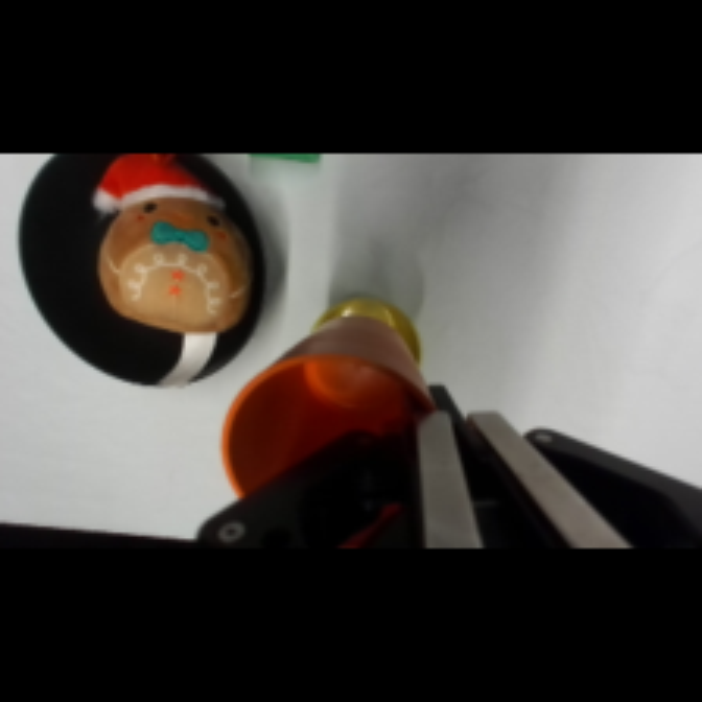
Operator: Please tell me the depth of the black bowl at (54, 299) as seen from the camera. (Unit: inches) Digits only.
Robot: 11.1
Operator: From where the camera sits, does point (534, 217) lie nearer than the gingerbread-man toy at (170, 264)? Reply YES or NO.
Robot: NO
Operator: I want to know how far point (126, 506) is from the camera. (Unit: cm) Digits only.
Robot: 39.4
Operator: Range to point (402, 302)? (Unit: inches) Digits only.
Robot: 12.8
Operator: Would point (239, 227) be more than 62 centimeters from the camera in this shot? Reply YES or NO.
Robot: NO
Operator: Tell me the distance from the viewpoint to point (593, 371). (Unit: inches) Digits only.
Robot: 13.3
